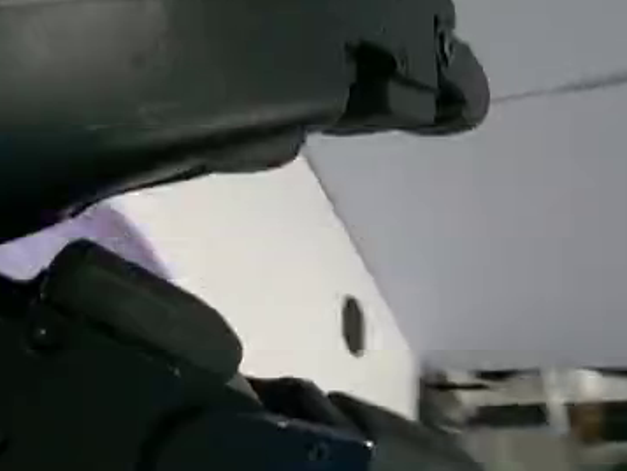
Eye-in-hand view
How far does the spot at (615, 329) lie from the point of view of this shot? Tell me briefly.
The depth is 24.7 inches.

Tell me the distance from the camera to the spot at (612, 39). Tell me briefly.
The spot at (612, 39) sits about 16.2 inches away.

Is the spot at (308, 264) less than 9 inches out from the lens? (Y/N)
N

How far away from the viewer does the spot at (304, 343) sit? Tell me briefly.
I'd say 20.0 inches.

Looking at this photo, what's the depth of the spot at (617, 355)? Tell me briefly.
Approximately 25.9 inches.

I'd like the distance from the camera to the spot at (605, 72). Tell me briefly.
Its depth is about 16.9 inches.

